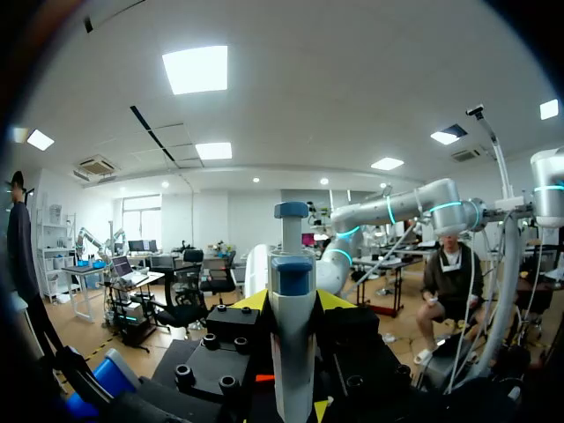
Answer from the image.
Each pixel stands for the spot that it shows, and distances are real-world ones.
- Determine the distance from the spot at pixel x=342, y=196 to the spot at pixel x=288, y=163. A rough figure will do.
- approx. 3.0 m
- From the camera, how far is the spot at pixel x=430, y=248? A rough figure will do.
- approx. 2.5 m
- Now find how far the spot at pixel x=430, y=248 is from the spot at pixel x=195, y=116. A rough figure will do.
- approx. 4.0 m
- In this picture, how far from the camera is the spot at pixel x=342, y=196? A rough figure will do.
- approx. 6.2 m
